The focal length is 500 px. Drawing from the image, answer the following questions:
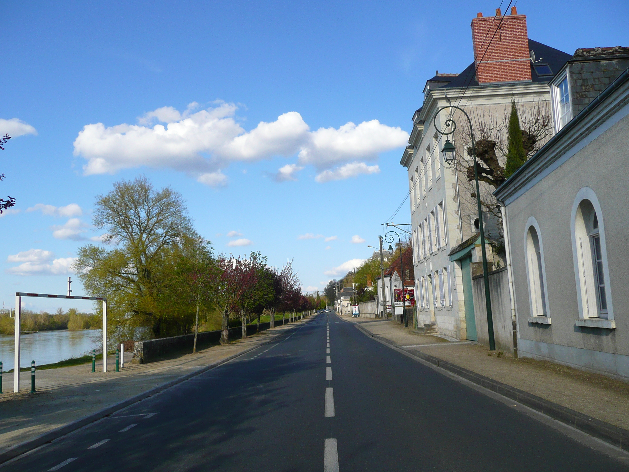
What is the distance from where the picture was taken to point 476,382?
1049 centimetres

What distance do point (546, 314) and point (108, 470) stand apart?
1088 centimetres

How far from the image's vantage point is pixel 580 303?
10154 millimetres

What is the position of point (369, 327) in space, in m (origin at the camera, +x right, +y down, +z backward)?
(4.62, 7.69, -41.92)

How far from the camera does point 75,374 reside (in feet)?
55.7

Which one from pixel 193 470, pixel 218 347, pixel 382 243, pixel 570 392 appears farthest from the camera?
pixel 382 243

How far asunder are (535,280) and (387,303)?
173ft

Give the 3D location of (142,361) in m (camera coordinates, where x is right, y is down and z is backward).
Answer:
(-7.05, 5.15, -20.43)

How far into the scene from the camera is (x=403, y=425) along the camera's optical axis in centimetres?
660

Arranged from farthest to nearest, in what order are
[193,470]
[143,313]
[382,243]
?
[382,243] → [143,313] → [193,470]

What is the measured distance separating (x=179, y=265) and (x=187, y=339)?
158 inches

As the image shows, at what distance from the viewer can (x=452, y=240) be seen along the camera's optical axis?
23746 mm

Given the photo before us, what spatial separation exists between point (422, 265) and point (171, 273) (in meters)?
16.3

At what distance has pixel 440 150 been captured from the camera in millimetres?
24705

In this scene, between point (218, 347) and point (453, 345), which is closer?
point (453, 345)

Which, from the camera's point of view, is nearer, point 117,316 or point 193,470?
point 193,470

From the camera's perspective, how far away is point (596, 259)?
32.7 ft

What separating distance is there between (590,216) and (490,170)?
9305mm

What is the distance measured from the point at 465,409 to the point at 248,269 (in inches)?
1074

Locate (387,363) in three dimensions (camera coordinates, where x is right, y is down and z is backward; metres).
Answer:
(2.18, 3.82, -14.89)

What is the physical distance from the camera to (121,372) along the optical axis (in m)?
17.3

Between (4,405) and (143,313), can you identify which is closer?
(4,405)

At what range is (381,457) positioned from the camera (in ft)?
16.9
